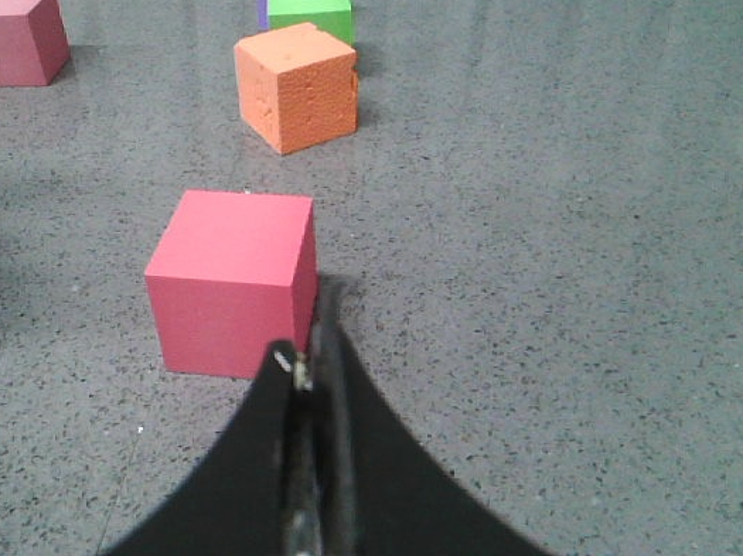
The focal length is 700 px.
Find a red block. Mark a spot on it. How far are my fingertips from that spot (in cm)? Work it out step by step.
Where the fingertips would meet: pixel (314, 391), depth ≈ 11.7 cm
Red block: pixel (231, 273), depth ≈ 28.2 cm
Ahead = object depth - fingertip depth = 28.2 - 11.7 = 16.5 cm
Right of the fingertips ≈ -2.9 cm
Down from the fingertips ≈ -0.2 cm
Total distance = √(ahead² + right² + down²) = √(16.5² + (-2.9)² + (-0.2)²) = 16.8 cm
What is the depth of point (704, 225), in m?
0.384
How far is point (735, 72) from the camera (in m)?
0.526
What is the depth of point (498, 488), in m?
0.265
